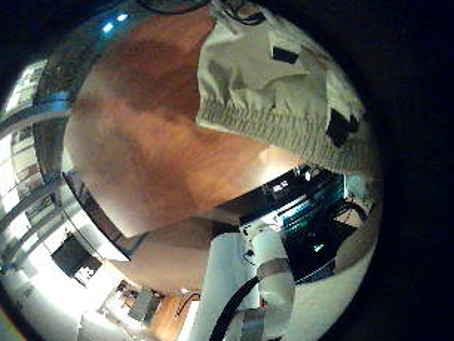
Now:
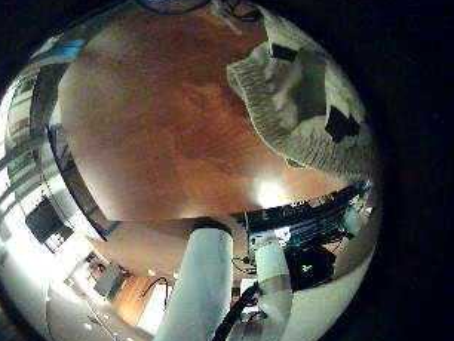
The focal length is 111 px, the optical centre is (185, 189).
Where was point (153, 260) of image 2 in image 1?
[182, 277]
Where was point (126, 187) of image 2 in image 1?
[133, 207]
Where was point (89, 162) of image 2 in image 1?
[105, 195]
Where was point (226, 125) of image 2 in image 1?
[175, 151]
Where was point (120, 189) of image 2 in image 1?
[130, 209]
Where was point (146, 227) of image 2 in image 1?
[169, 245]
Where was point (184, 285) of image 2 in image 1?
[209, 291]
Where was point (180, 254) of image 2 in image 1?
[205, 264]
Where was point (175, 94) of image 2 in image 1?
[142, 142]
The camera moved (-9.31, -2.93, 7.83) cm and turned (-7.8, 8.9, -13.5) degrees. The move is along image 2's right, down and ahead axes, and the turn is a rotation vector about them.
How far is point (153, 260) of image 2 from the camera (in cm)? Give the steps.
Match in image 1: (182, 277)
Lens distortion: too large to triangulate
Estimated depth: about 225.6 cm
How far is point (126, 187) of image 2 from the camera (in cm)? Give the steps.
Match in image 1: (133, 207)
Lens distortion: small
Without the rotation = (133, 207) rotated by (7.8, -8.9, 13.5) degrees = (109, 177)
Parallax in x = 109 - 126 = -17 px
Pixels from centre = 109 - 185 = -76 px
Depth = (focal length * move right - pixels from centre * move ahead) / parallax = (111 * (-9.31) - (-76) * 7.83) / (-17) = (-1033.41 - (-595.08)) / (-17) = -438.33 / (-17) = 25.8 cm
